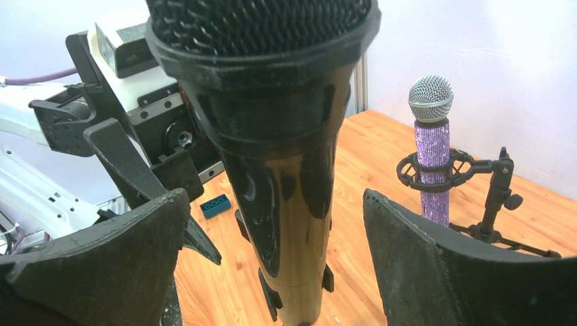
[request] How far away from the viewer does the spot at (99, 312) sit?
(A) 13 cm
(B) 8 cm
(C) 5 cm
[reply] B
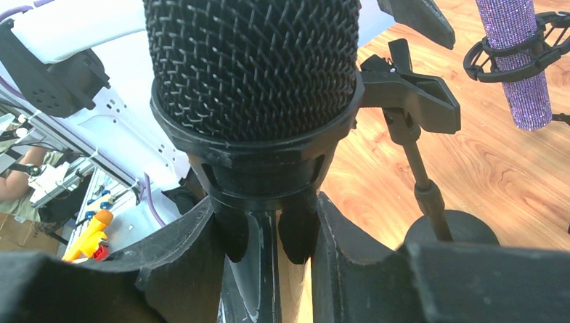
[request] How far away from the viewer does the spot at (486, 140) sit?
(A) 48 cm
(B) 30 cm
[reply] A
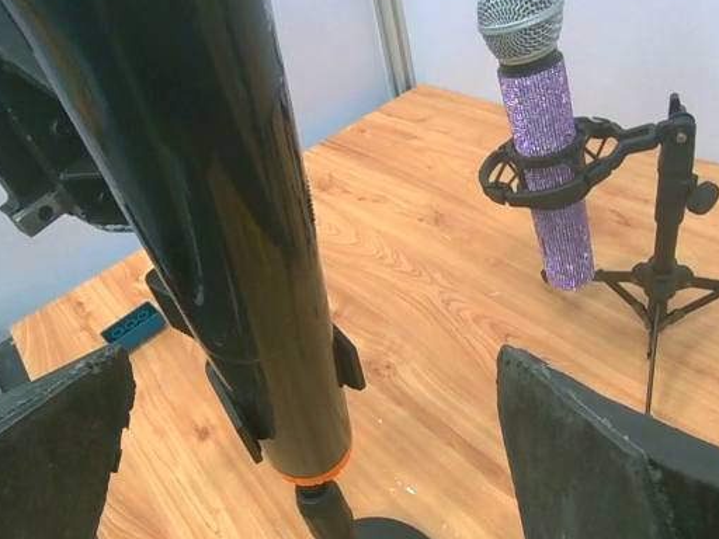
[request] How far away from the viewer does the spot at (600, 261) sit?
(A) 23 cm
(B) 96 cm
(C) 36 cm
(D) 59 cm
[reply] D
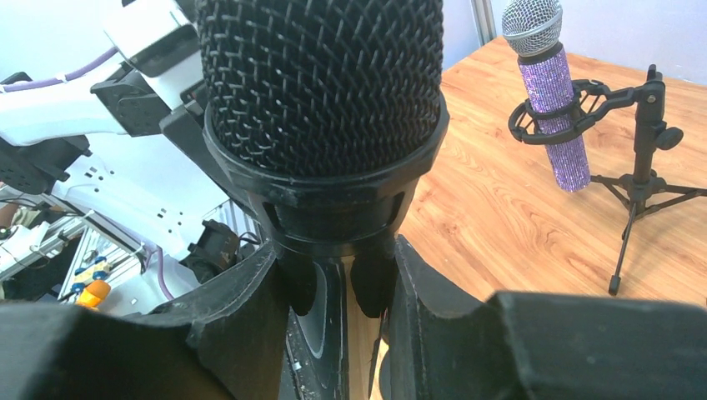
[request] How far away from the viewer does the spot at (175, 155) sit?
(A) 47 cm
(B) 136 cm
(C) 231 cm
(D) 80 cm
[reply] D
